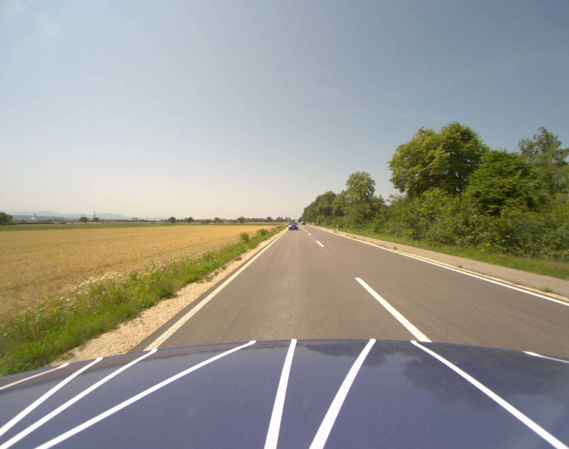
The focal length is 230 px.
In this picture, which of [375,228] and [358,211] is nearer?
[375,228]

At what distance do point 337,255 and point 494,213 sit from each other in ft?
42.0

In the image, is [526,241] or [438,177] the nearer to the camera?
[526,241]

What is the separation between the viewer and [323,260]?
9.57 meters

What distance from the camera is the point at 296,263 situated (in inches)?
361

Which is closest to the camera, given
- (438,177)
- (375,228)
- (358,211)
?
(438,177)

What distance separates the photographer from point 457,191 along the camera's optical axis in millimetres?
20262

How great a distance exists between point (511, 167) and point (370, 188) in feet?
117

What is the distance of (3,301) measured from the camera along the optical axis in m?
5.90

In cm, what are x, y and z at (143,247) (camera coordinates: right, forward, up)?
(-1020, 1746, -165)

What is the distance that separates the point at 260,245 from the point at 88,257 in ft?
32.9

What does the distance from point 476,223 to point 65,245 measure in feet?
92.3

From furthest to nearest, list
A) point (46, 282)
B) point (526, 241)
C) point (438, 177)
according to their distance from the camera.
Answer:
point (438, 177)
point (526, 241)
point (46, 282)

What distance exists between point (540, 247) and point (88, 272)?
1772 centimetres

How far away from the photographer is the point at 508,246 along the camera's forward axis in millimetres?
9953

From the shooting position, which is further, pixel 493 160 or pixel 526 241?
pixel 493 160

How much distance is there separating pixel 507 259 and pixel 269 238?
723 inches

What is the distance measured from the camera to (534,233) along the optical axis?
8930mm

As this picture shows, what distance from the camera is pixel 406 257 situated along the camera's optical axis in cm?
1043

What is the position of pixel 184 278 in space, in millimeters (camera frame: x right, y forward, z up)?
(-3064, 7319, -1654)

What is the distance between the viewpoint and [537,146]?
100 ft

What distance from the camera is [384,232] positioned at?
26.1m

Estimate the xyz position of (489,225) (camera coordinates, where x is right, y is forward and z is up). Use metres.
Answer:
(10.05, 10.91, -0.06)
